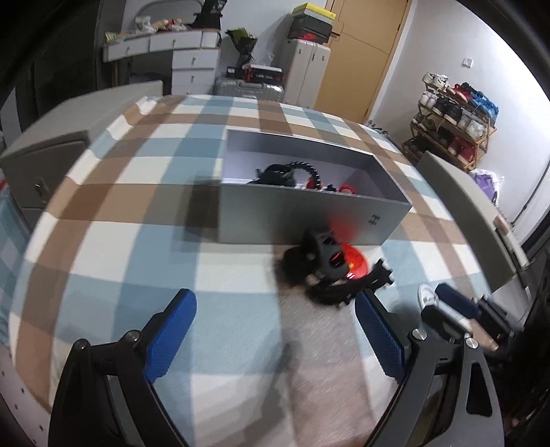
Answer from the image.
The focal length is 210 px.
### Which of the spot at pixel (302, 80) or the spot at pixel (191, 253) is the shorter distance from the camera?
the spot at pixel (191, 253)

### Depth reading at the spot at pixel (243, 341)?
0.134 meters

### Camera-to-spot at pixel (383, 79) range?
1.695 meters

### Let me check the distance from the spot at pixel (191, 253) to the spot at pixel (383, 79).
2.693 meters

